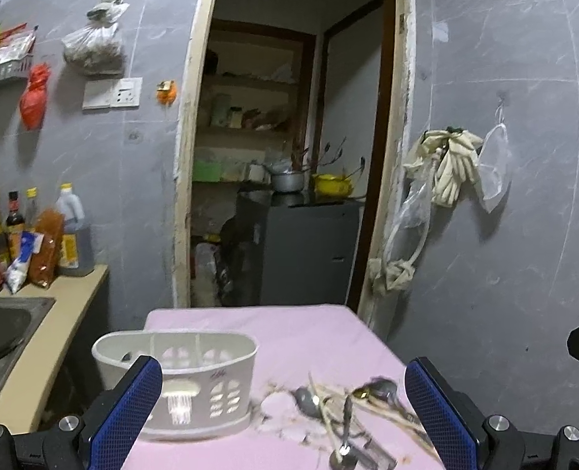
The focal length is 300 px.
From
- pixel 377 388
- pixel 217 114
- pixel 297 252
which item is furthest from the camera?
pixel 217 114

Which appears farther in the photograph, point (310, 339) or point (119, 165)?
point (119, 165)

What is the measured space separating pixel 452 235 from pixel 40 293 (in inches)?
48.02

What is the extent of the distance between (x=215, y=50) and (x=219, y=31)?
0.498 feet

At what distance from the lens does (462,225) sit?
87.2 cm

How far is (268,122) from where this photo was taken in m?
2.12

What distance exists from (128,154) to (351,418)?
2.678 feet

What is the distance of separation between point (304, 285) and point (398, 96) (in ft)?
3.14

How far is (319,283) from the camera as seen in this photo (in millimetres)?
1490

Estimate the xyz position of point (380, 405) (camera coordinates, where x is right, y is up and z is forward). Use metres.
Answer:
(0.142, -0.255, 0.395)

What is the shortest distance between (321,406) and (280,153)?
203.5 cm

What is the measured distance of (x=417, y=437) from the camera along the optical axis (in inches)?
12.82

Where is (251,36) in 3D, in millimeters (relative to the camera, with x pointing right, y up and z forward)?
(-266, 1470, 1865)

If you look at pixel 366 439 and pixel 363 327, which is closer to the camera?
pixel 366 439

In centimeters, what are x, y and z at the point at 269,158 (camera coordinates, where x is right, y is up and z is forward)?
(-14.8, 57.7, 222.5)

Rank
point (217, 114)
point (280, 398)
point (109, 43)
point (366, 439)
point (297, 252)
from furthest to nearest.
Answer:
point (217, 114)
point (297, 252)
point (109, 43)
point (280, 398)
point (366, 439)

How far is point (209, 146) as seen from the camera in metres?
2.06

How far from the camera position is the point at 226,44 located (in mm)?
1880

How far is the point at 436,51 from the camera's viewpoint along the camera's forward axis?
2.993ft

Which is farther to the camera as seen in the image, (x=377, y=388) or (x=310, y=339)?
(x=310, y=339)

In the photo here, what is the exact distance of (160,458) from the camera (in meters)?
0.26

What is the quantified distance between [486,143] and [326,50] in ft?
5.26

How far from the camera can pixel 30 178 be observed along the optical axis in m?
0.64
